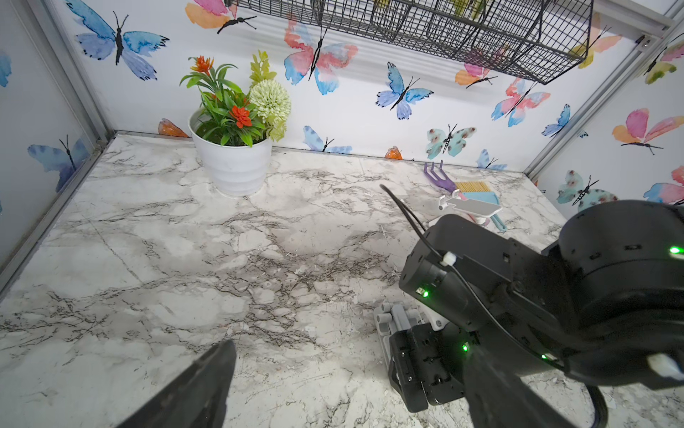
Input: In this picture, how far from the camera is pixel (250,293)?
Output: 35 cm
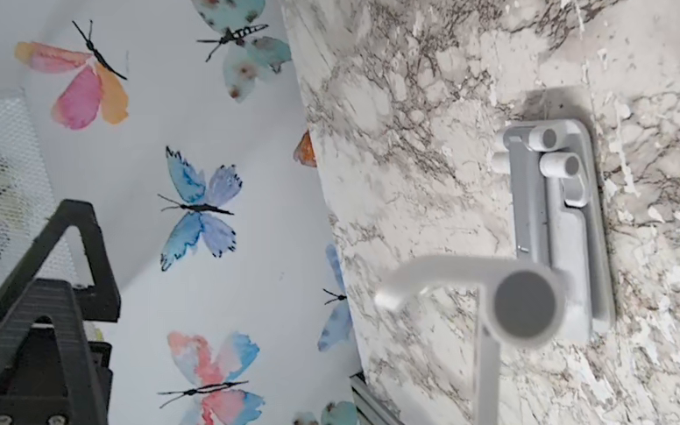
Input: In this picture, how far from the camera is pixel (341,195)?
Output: 70 cm
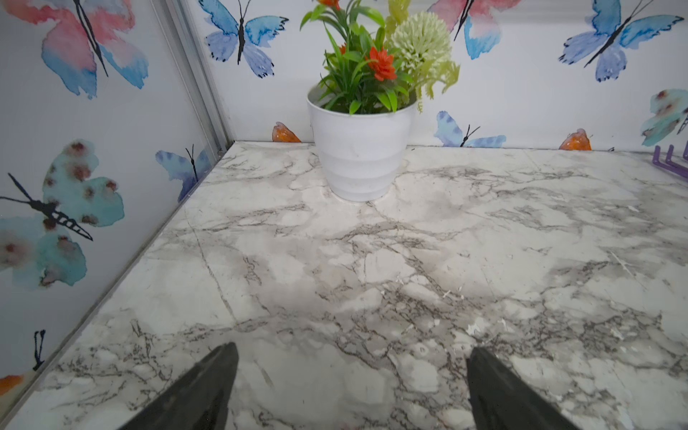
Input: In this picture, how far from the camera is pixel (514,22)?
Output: 35 cm
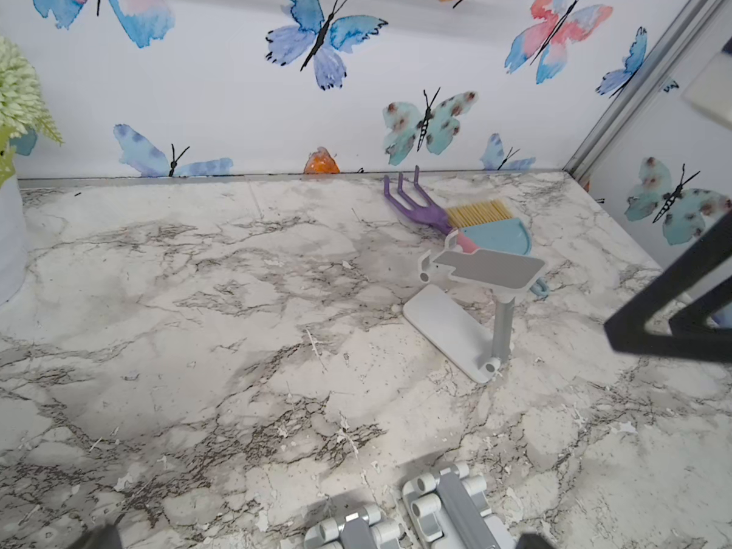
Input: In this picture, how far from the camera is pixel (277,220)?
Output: 48 cm
